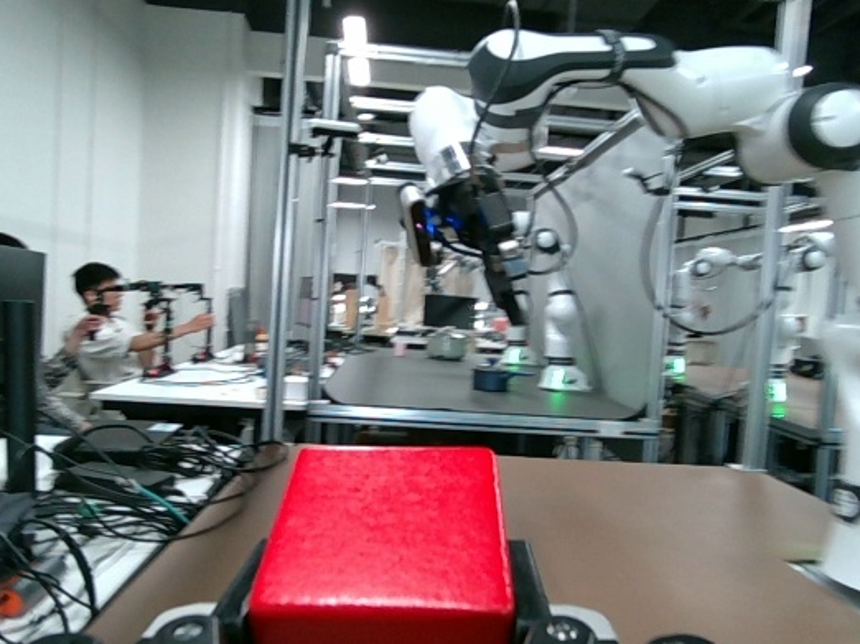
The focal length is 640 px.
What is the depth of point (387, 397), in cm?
242.3
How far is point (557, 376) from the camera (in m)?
2.937
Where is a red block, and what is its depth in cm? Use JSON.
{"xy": [384, 595], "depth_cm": 12.1}
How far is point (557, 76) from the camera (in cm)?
81.5
